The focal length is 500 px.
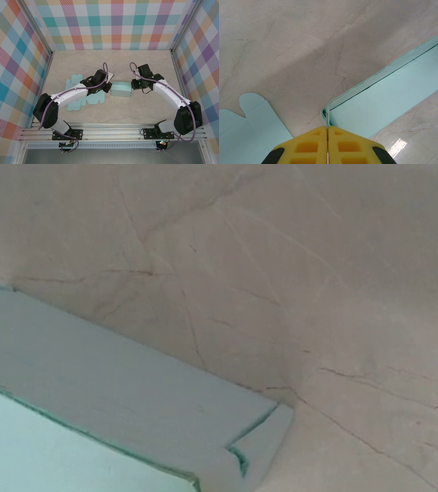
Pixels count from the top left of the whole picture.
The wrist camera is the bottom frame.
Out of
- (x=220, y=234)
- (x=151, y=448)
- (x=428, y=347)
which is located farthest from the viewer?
(x=220, y=234)

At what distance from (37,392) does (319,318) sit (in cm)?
12.9

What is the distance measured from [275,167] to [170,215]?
52 mm

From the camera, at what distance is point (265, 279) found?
0.222m

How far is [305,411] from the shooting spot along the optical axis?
0.709 feet

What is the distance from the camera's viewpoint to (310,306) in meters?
0.217

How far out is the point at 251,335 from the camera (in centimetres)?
22.3

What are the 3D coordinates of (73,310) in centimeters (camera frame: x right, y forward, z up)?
(-7.1, 24.4, 0.9)

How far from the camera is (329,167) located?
217mm

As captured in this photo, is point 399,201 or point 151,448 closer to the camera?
point 151,448

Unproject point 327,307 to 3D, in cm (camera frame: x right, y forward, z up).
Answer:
(4.6, 21.5, 0.9)

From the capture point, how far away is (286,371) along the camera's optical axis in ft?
0.717

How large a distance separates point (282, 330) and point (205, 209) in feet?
0.215

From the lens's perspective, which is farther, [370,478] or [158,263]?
[158,263]

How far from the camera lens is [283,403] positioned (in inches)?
8.59

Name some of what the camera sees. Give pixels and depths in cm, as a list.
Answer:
- box (64, 399): 12.4 cm

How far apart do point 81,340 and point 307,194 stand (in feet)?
0.375

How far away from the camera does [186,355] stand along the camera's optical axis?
0.230 meters
